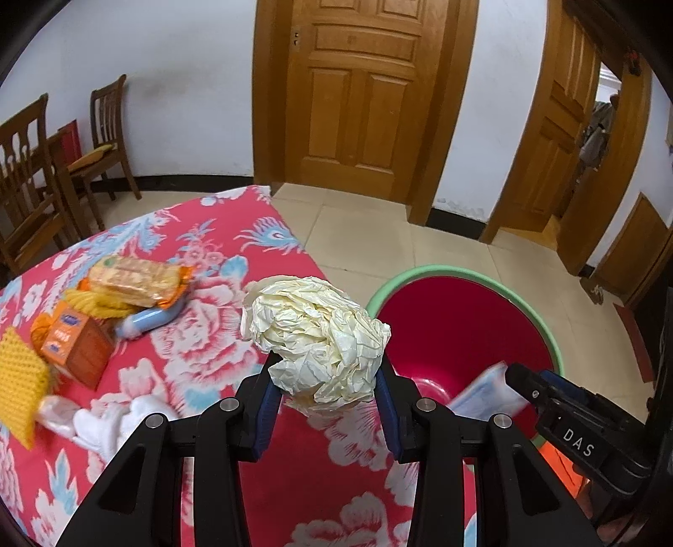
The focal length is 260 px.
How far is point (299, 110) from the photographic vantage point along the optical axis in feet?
3.926

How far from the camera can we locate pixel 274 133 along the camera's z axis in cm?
120.0

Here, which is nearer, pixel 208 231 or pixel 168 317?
pixel 168 317

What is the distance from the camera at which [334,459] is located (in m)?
0.138

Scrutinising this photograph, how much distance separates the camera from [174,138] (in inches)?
46.18

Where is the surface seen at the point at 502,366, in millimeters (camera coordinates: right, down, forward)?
(159, 72, 194)

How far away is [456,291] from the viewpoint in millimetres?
315

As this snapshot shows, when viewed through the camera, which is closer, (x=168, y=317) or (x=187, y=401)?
(x=187, y=401)

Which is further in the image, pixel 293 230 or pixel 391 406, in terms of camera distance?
pixel 293 230

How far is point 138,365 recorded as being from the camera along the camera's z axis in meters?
0.160

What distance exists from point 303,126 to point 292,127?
7.0 cm

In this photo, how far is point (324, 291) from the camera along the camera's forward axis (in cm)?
10.8

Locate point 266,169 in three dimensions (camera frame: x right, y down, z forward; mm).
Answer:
(-350, -646, 1281)

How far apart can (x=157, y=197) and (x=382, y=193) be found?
1.489 m

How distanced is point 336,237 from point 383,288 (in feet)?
3.165

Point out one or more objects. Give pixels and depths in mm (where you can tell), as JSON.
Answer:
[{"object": "bin", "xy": [542, 319]}, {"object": "yellow sponge", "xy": [18, 378]}, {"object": "red floral tablecloth", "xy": [202, 349], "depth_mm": 180}, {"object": "orange box", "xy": [73, 341]}, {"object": "snack packet", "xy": [139, 279], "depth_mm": 168}, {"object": "crumpled cream paper ball", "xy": [316, 336], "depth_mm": 91}]

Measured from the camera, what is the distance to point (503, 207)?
44.94 inches

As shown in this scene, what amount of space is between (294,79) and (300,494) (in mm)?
1570
